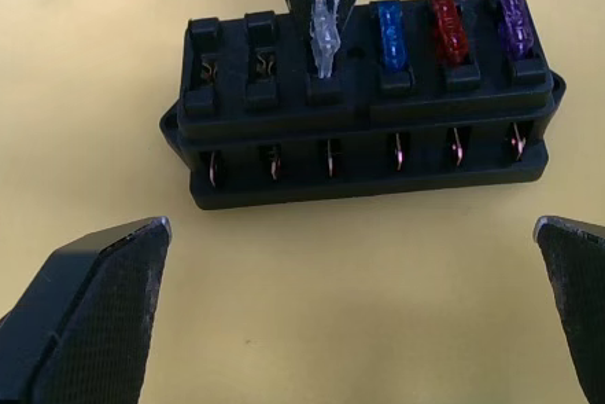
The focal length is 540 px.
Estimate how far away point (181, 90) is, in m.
0.14
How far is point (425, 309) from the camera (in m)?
0.13
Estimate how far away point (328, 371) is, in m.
0.13
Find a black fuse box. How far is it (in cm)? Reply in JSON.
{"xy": [265, 132], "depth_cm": 13.4}
